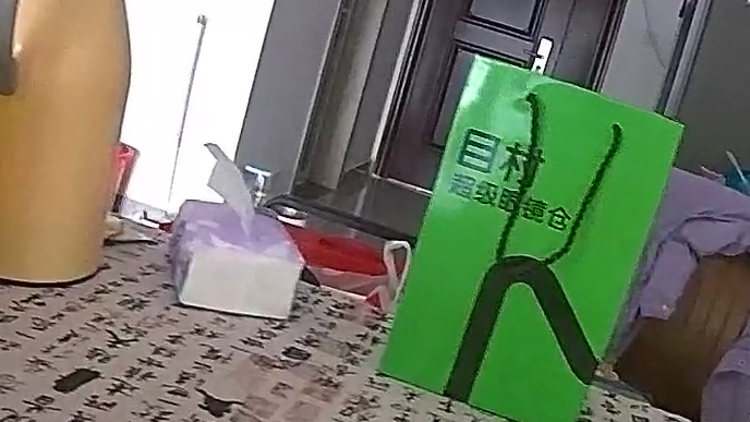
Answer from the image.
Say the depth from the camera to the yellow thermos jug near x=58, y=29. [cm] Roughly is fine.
Approx. 60 centimeters.
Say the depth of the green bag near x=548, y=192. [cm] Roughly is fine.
Approx. 63 centimeters.
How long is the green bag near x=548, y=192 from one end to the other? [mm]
Approx. 278 millimeters.
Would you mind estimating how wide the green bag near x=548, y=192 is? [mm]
Approx. 177 millimeters.
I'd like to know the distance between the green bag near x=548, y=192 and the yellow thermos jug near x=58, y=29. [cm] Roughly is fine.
Approx. 41 centimeters.
